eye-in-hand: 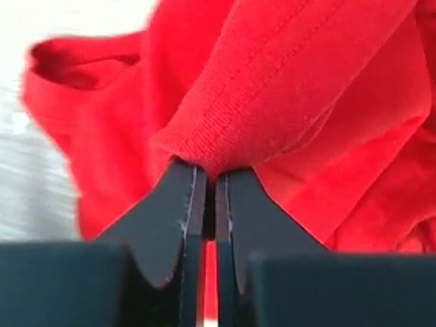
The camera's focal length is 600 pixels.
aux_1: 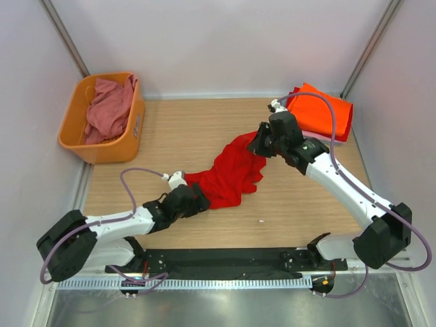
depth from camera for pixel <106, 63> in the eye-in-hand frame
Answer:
approx. 38.3 cm
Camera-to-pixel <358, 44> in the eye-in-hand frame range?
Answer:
approx. 15.6 cm
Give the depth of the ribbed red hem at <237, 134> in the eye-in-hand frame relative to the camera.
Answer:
approx. 13.2 cm
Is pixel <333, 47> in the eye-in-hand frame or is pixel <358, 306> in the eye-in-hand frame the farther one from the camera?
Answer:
pixel <333, 47> in the eye-in-hand frame
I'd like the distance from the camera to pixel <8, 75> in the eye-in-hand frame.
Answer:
approx. 44.0 cm
